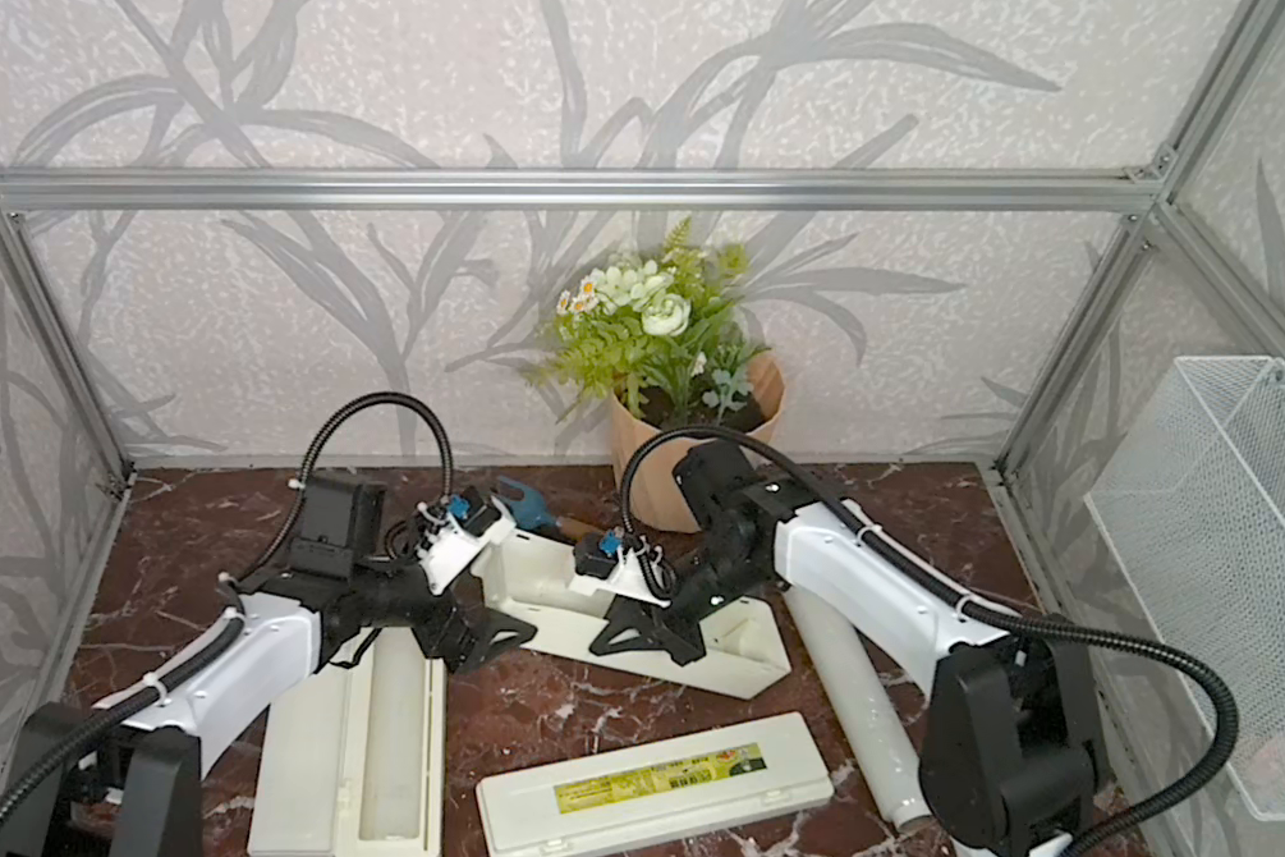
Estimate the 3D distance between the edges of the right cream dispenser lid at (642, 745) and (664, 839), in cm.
9.2
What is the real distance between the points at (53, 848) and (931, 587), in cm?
53.4
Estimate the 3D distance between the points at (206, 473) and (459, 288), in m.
0.421
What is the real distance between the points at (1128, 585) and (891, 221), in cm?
44.5
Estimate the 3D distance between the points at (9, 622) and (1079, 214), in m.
1.243
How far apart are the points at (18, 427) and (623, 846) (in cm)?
79.9
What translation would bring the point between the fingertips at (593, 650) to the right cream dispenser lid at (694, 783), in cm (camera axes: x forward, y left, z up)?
1.5, -9.9, -13.1
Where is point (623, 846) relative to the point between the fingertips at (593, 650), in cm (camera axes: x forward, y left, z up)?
0.3, -2.8, -18.8
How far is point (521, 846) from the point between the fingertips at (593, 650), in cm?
19.6
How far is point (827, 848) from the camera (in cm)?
91.0
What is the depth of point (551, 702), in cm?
101.0
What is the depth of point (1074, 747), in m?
0.566
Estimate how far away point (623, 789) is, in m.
0.912
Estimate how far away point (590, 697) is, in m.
1.013
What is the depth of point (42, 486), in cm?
111.0
